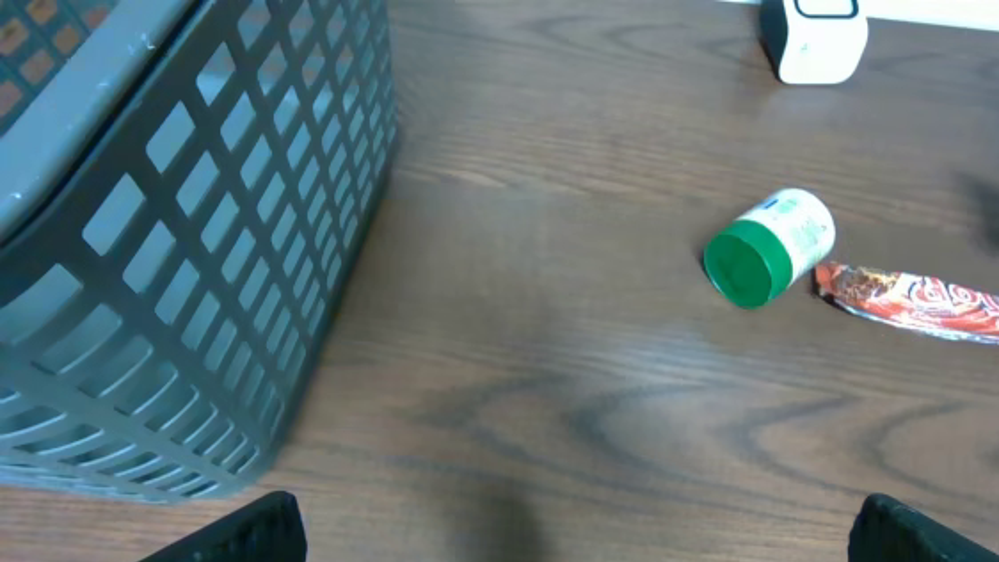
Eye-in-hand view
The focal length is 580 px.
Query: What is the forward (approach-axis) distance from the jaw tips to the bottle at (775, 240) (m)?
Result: About 0.333 metres
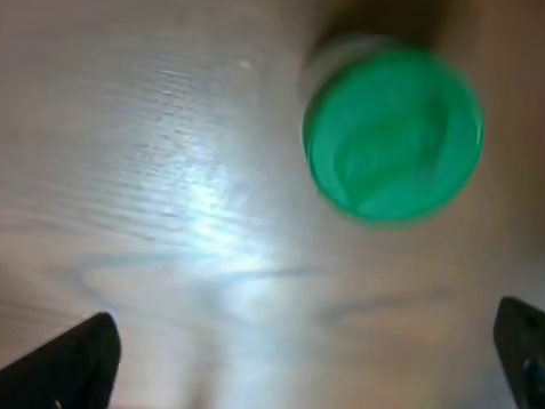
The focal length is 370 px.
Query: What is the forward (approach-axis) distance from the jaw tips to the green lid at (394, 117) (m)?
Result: About 0.060 metres
